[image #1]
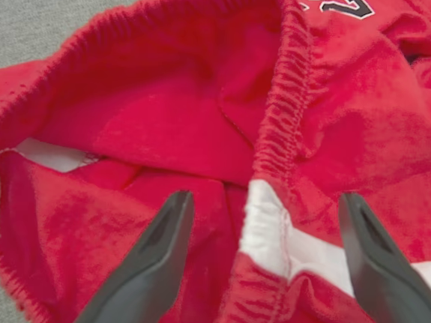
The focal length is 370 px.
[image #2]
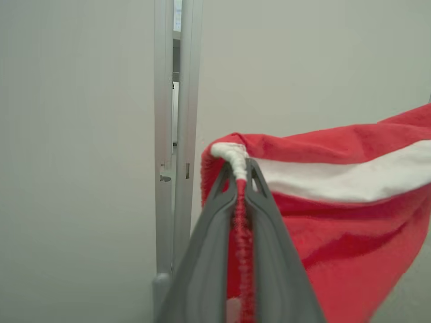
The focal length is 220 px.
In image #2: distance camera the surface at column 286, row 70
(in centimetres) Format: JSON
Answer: {"answer_cm": 49.8}
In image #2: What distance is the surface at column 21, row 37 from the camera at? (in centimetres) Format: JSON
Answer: {"answer_cm": 31.0}
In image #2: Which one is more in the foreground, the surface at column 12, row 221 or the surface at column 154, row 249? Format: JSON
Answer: {"answer": "surface at column 12, row 221"}
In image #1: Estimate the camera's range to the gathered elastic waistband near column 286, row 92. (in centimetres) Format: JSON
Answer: {"answer_cm": 10.9}
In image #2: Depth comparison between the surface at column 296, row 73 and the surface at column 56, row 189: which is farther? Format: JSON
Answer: {"answer": "surface at column 296, row 73"}
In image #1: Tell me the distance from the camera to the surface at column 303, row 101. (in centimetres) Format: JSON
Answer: {"answer_cm": 11.1}
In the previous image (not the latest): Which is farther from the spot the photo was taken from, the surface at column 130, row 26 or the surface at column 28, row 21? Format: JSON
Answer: {"answer": "surface at column 28, row 21"}
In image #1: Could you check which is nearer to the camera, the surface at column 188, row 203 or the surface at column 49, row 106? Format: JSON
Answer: {"answer": "surface at column 188, row 203"}
